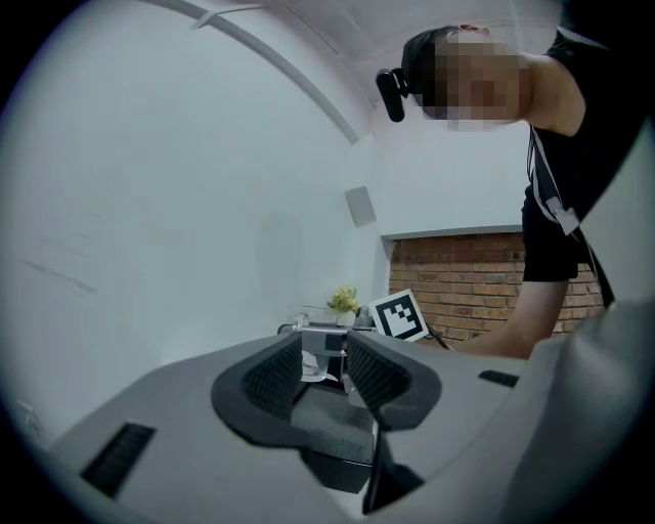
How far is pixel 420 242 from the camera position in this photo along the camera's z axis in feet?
2.81

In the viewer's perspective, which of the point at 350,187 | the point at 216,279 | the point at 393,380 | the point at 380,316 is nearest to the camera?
the point at 393,380

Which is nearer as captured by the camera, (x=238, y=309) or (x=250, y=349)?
(x=250, y=349)

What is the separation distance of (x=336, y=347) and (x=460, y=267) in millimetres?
860

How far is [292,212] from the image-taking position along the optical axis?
1.999 feet

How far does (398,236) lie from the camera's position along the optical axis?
83.8 centimetres

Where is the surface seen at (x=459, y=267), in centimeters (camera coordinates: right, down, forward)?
(70.1, 3.8, 67.8)

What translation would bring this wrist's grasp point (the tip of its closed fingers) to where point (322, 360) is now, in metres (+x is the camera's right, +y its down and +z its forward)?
(-0.014, 0.084, 0.080)

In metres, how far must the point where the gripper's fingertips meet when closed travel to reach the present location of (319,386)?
0.30

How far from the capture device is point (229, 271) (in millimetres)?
433

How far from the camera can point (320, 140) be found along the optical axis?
0.74 meters

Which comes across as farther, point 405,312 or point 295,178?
point 295,178

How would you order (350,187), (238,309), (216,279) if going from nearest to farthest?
(216,279) → (238,309) → (350,187)

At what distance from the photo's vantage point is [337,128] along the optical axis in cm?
85.0

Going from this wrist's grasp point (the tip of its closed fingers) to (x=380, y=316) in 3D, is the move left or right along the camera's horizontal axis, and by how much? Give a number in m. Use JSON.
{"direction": "right", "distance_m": 0.056}

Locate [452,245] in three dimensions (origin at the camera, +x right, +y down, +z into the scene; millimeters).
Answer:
(700, -86, 724)

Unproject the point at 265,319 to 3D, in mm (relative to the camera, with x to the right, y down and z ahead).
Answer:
(-223, 214, 513)

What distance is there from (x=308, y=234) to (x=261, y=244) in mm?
222

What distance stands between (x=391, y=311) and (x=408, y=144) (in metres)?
1.24

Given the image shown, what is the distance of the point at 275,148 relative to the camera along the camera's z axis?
53.8 cm

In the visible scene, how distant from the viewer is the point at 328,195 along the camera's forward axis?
30.27 inches

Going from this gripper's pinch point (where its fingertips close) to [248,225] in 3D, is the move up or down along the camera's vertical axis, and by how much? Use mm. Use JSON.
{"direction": "up", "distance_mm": 170}

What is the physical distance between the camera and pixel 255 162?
481 millimetres

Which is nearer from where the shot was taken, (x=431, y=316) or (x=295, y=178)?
(x=295, y=178)

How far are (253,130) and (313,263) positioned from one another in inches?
23.96

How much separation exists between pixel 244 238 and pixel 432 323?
95.0cm

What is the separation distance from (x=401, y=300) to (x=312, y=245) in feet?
1.78
